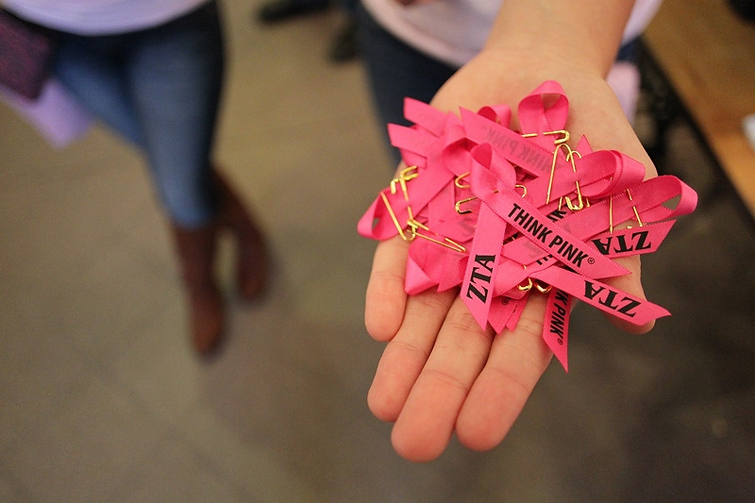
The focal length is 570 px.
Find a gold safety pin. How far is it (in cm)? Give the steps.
Location: (475, 197)
Edge pixels: (454, 208), (526, 187)
Span in the image = √((526 - 454)² + (208 - 187)²) = 75 px
True span ≈ 2.9 cm
Distance = focal length · true span / span in the image = 570 · 2.9 / 75 = 22.0 cm
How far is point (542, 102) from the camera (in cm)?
21.9
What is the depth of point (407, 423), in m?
0.18
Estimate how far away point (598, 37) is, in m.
0.23
